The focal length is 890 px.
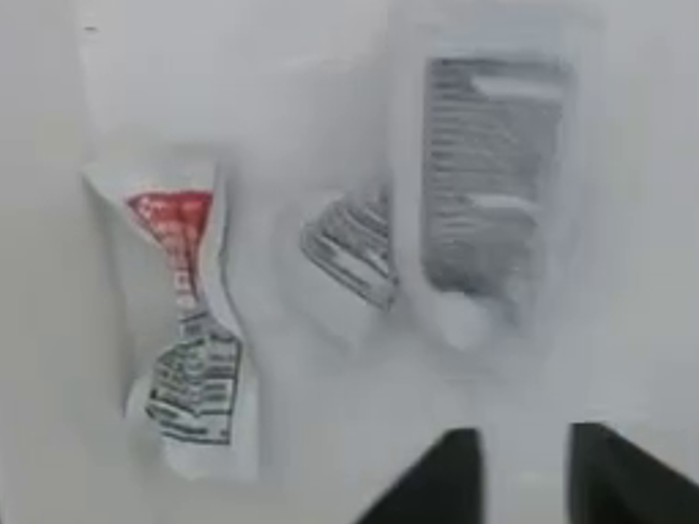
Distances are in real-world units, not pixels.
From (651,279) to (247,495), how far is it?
0.282ft

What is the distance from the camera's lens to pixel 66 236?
155 millimetres

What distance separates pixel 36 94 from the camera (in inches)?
5.96

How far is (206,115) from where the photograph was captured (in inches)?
6.28

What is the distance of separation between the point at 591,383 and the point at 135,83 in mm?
99

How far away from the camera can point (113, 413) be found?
16.3 centimetres

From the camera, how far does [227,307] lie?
0.159 m

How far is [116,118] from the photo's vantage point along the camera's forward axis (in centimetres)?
16.0

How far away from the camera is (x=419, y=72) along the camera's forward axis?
0.155m

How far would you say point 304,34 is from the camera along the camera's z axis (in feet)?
0.515

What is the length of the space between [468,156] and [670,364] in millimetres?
56

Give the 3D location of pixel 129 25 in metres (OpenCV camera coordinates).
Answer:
(-0.037, -0.040, 0.158)

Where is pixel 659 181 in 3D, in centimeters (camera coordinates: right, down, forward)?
(5.7, -1.5, 15.8)

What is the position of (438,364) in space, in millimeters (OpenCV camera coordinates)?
(17, 19, 164)

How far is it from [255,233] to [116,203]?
0.079 ft

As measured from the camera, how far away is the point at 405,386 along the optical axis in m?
0.164

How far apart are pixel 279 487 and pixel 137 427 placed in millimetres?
28

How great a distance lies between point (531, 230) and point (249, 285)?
0.168 ft
